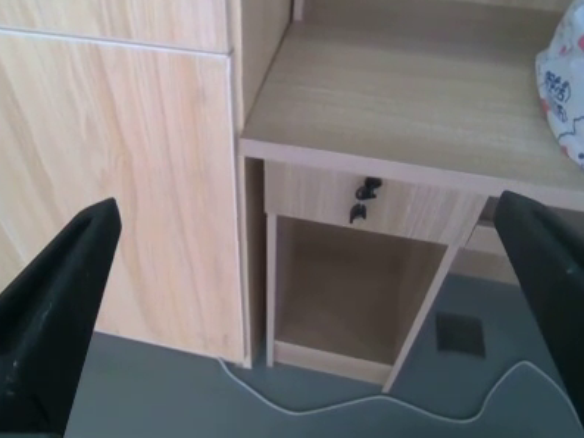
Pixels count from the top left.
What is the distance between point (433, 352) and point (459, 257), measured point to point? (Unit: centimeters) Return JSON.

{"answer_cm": 24.3}

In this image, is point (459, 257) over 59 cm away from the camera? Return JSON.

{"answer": true}

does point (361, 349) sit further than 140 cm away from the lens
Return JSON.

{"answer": false}

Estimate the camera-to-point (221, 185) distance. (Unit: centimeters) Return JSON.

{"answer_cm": 64.4}

